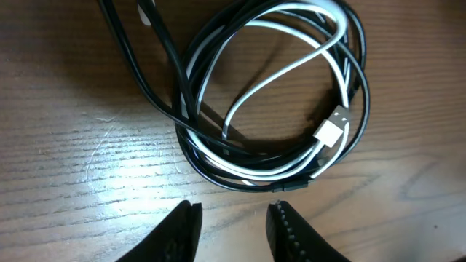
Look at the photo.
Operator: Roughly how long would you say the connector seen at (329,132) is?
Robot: It's 2.8 centimetres long.
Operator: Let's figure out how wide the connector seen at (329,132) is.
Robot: Somewhere near 1.4 centimetres.
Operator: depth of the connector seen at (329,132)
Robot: Depth: 15.4 centimetres.
